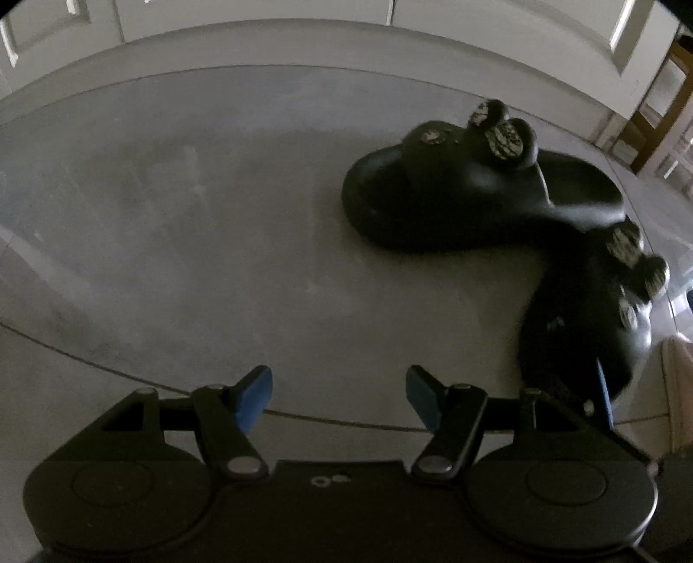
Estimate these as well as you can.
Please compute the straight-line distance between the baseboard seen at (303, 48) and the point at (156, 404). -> The distance is about 47.4cm.
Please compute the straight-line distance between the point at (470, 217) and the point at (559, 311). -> The distance is about 9.2cm.
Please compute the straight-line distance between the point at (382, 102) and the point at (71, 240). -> The distance is about 37.4cm.
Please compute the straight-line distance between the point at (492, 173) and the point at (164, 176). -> The distance is about 28.4cm.
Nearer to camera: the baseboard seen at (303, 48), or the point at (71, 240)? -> The point at (71, 240), it seems.
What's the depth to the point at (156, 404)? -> I'd estimate 8.1cm.
